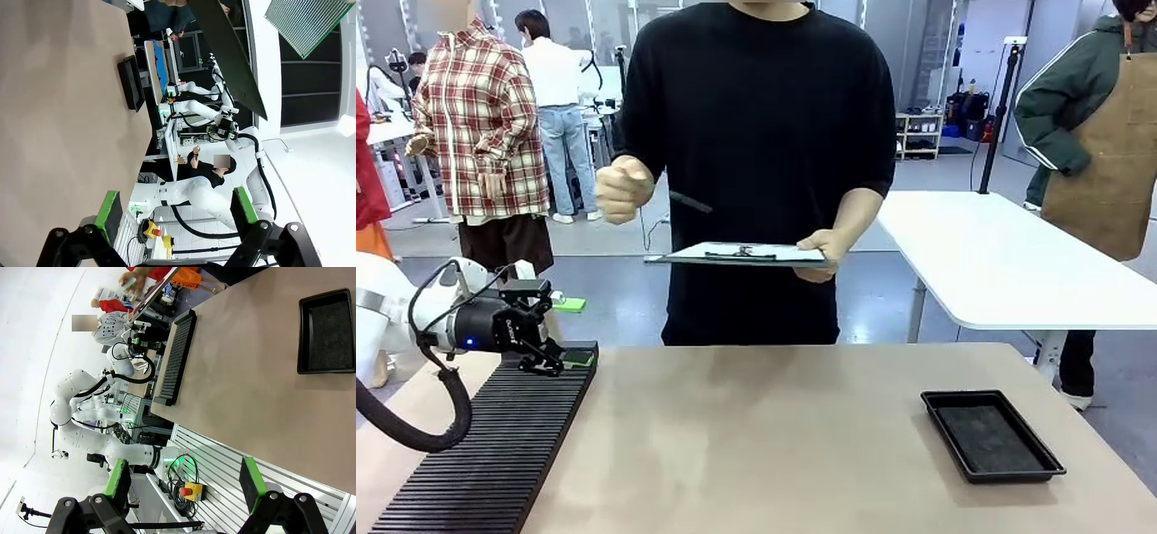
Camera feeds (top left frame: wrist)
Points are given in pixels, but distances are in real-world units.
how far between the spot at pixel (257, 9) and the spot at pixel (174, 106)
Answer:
approx. 3.29m
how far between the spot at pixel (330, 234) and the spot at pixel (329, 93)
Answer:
approx. 3.78m
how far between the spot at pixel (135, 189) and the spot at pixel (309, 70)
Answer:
approx. 4.97m
